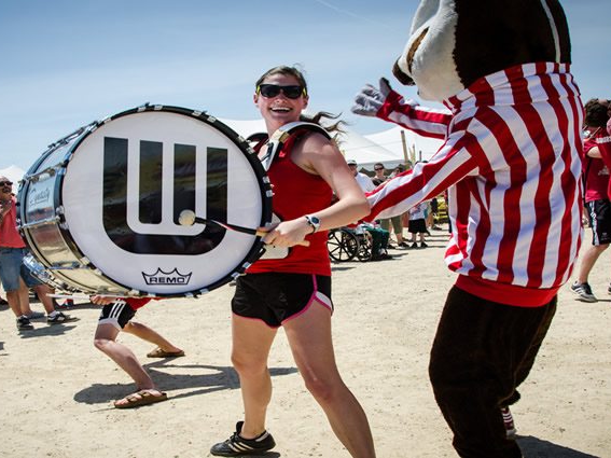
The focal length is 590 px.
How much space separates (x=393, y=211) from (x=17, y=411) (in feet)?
11.6

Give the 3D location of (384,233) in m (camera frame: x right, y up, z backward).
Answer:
(1.61, -0.09, -12.31)

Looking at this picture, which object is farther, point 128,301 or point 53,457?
point 128,301

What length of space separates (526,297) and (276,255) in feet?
3.26

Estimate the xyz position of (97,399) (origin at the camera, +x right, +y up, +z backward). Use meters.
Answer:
(-1.60, -1.31, -4.46)

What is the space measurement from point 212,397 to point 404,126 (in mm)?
2595

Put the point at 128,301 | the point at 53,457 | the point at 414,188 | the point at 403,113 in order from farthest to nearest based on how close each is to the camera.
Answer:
the point at 128,301, the point at 53,457, the point at 403,113, the point at 414,188

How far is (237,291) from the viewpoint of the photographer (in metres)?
2.90

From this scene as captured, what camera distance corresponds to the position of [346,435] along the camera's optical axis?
2552 millimetres

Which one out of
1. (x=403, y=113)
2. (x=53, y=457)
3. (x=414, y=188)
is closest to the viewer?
(x=414, y=188)

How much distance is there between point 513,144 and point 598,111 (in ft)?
16.1

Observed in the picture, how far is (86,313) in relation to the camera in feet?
27.1

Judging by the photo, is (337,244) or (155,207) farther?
(337,244)

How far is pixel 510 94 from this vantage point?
2.08 meters

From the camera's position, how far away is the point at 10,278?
730cm

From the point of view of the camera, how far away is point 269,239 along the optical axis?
2.17 m

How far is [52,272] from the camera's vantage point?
90.8 inches

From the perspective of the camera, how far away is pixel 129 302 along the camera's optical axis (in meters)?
4.50

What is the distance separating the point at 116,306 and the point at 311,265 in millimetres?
2510

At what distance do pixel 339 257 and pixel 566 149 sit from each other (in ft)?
34.4

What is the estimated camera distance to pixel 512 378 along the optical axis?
85.7 inches

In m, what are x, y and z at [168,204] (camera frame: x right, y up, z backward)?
(-0.53, 0.10, -2.25)

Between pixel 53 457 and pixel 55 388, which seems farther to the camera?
pixel 55 388
